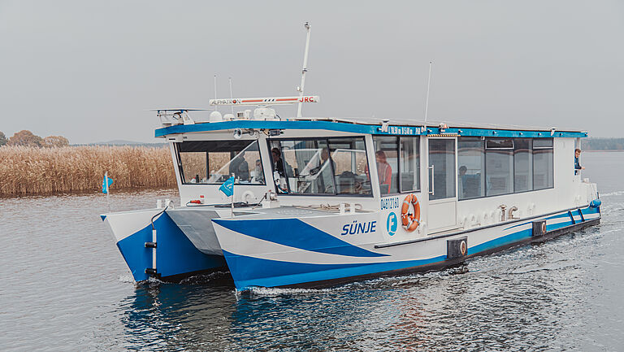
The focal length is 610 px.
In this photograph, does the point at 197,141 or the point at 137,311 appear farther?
the point at 197,141

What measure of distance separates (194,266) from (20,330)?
344 cm

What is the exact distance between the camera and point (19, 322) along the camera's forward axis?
938cm

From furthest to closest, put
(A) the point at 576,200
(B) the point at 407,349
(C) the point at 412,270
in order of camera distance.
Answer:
(A) the point at 576,200 → (C) the point at 412,270 → (B) the point at 407,349

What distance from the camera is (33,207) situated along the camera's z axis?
2234 cm

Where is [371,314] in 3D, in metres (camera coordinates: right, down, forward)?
(0.92, 2.13, 9.41)

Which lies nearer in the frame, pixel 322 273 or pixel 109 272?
pixel 322 273

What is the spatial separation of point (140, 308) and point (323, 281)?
305 cm

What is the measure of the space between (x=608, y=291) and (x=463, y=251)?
268 centimetres

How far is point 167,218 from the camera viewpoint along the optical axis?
10.7 metres

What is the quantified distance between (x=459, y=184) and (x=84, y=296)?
301 inches

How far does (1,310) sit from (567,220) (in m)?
13.9

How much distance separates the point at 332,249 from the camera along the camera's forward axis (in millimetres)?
10227

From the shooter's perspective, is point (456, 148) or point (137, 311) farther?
point (456, 148)

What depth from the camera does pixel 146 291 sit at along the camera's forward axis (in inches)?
432

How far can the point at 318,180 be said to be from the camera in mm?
11039

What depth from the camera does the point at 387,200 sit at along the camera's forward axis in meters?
10.9

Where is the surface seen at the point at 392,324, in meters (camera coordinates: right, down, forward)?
(1.18, 2.19, 8.99)

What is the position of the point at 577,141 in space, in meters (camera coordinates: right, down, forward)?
(7.89, -1.04, 18.17)

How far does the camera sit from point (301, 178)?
440 inches

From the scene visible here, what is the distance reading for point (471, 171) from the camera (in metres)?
13.2

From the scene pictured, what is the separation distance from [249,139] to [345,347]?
15.3 ft

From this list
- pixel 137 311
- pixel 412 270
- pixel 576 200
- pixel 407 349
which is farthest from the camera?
pixel 576 200
